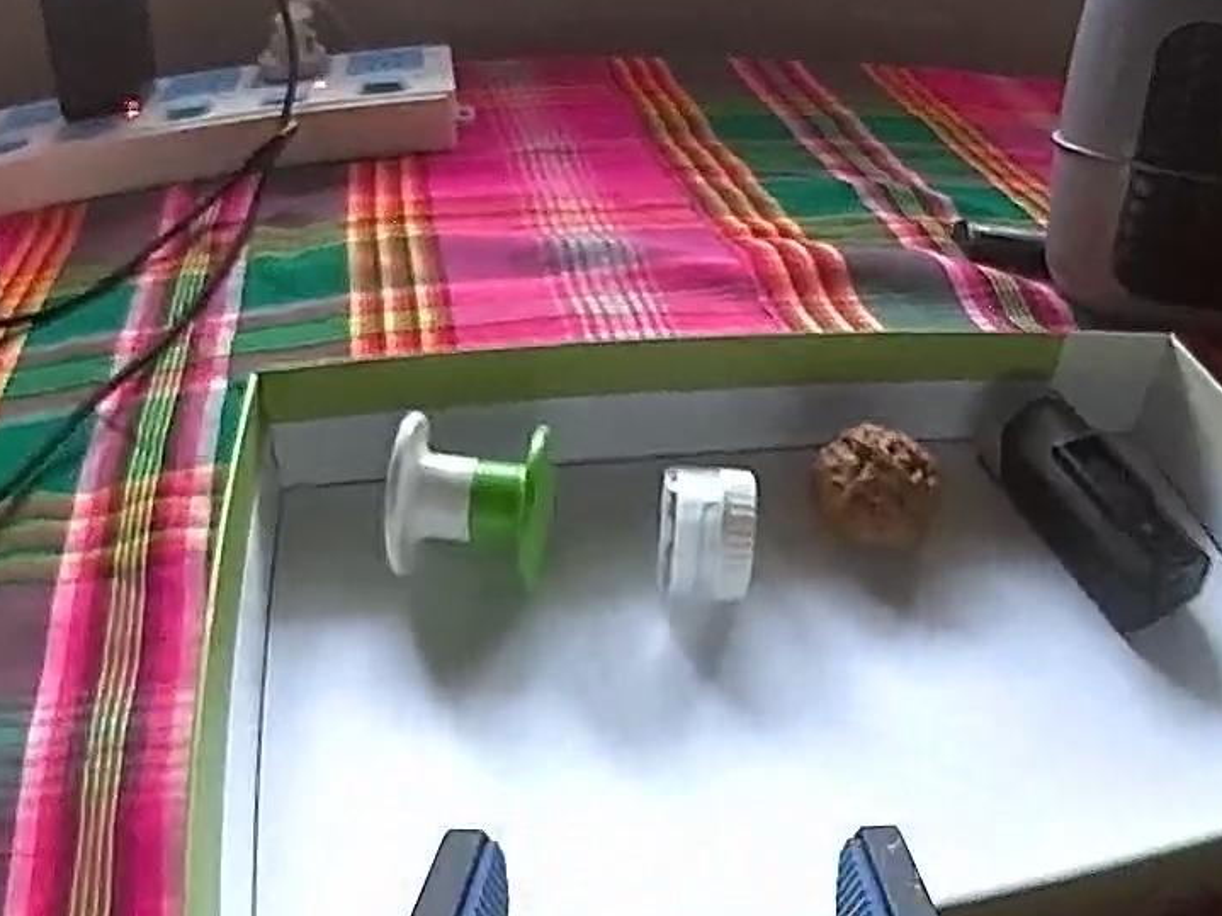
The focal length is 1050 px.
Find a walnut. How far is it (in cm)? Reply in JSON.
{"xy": [876, 469], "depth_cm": 22.8}
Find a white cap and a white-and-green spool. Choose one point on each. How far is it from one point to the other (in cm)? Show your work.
White cap: pixel (709, 534), depth: about 20.8 cm
White-and-green spool: pixel (471, 495), depth: about 21.0 cm
Offset across the image: about 4.9 cm
Depth offset = 21.0 - 20.8 = 0.2 cm
Total distance = sqrt(offset across the image^2 + depth offset^2) = sqrt(4.9^2 + 0.2^2) = 4.9 cm
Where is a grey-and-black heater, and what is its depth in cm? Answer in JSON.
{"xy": [1216, 126], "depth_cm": 27.6}
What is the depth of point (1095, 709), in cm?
21.3
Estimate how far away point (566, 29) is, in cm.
54.1
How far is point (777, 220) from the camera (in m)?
0.369
